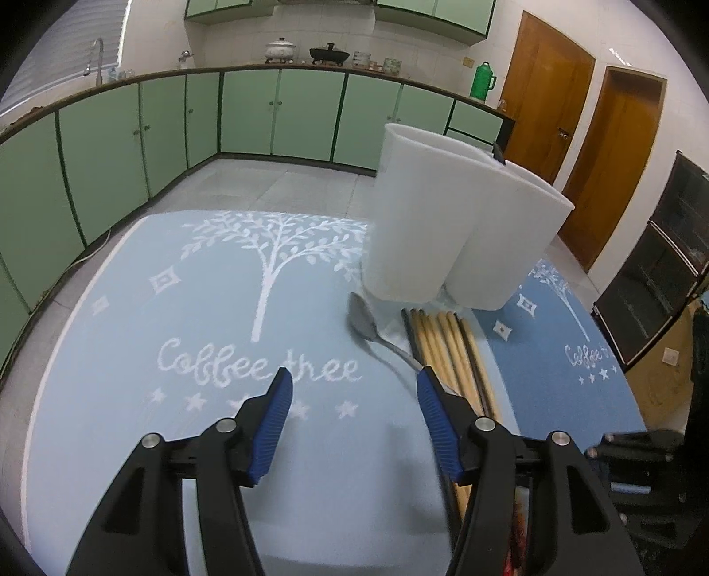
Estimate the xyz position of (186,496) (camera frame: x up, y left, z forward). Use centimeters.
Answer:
(-9.7, 8.3, 8.8)

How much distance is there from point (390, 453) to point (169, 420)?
0.123 m

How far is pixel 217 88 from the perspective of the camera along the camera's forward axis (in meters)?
1.343

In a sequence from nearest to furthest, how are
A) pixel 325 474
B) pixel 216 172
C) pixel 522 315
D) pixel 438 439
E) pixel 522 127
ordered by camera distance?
pixel 438 439
pixel 325 474
pixel 522 315
pixel 216 172
pixel 522 127

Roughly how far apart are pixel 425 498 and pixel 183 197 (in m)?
1.706

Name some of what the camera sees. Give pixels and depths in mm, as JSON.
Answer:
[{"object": "spoon", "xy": [362, 320], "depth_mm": 191}, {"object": "holder", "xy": [444, 229], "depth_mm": 162}]

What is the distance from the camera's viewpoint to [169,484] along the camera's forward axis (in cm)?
5.1

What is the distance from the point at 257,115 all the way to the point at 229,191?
73.4cm

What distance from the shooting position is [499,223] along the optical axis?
0.161 m

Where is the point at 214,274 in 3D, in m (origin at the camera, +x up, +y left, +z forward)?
(0.021, 0.110, 0.195)

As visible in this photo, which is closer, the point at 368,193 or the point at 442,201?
the point at 442,201

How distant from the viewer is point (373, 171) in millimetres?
1829

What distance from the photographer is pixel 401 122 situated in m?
1.536

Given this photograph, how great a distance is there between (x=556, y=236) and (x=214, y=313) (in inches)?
111.97

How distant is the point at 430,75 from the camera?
160.3 cm

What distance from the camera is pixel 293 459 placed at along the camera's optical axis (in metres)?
0.118

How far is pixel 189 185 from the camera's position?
1387 millimetres
